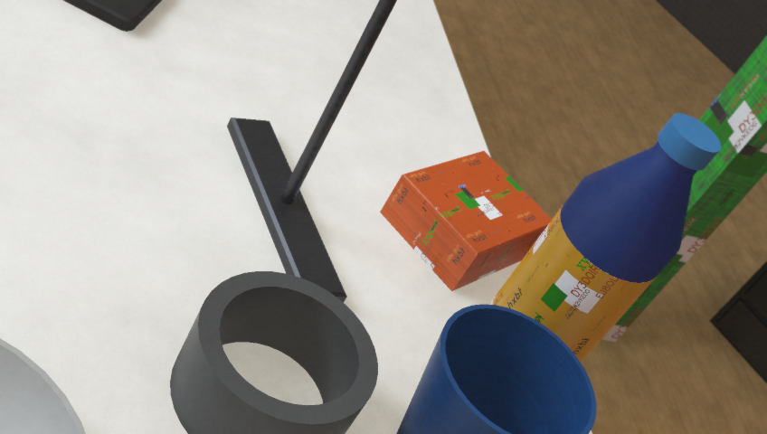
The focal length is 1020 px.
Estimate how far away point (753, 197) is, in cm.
293.7
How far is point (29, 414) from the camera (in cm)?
45.8
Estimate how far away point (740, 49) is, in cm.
353.7
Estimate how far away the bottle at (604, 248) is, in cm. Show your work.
Physical size ≈ 14.3 cm
Opposite edges: (546, 326), (700, 121)
Size in pixels = √((700 - 546)² + (326 - 121)²) = 256 px
Depth = focal length · physical size / size in pixels = 1020 · 14.3 / 256 = 57.0 cm
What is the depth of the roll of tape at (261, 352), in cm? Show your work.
Physical size ≈ 10.2 cm
Opposite edges: (179, 352), (375, 352)
Size in pixels = 375 - 179 = 196 px
Depth = focal length · physical size / size in pixels = 1020 · 10.2 / 196 = 53.1 cm
